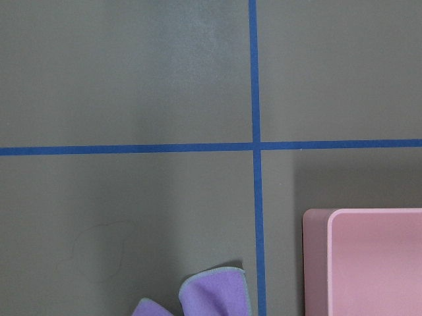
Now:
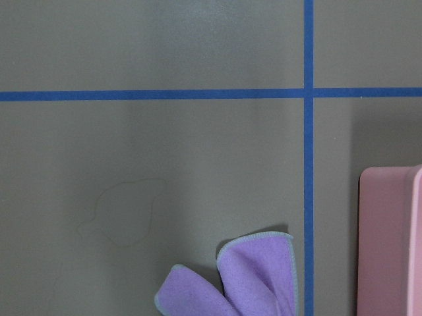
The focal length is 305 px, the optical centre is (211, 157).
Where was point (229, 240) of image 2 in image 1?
[190, 275]
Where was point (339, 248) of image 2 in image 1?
[288, 281]
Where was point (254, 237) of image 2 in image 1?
[212, 272]
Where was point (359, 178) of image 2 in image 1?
[301, 218]
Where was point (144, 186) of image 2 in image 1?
[116, 228]
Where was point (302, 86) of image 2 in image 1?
[251, 140]
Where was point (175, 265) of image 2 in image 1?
[142, 299]
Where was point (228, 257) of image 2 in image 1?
[188, 291]
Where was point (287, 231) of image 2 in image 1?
[241, 266]
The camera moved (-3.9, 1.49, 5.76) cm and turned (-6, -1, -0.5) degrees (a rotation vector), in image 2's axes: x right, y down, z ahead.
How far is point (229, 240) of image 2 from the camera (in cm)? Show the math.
Same point in image 1: (190, 275)
Lens distortion: small
With the camera's turn undone = (190, 275) rotated by (6, 1, 0.5) degrees = (195, 239)
Shift in x = 195 − 229 = -34 px
Pixels from centre = 195 − 211 = -16 px
Depth = (focal length × move right − pixels from centre × move ahead) ÷ shift = (305 × (-3.9) − (-16) × 5.76) ÷ (-34) = (-1189.5 − (-92.16)) ÷ (-34) = -1097.34 ÷ (-34) = 32.3 cm
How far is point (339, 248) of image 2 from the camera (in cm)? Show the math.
Same point in image 1: (288, 281)
Lens distortion: small
With the camera's turn undone = (288, 281) rotated by (6, 1, 0.5) degrees = (290, 246)
Shift in x = 290 − 339 = -49 px
Pixels from centre = 290 − 211 = 79 px
Depth = (focal length × move right − pixels from centre × move ahead) ÷ shift = (305 × (-3.9) − 79 × 5.76) ÷ (-49) = (-1189.5 − 455.04) ÷ (-49) = -1644.54 ÷ (-49) = 33.6 cm
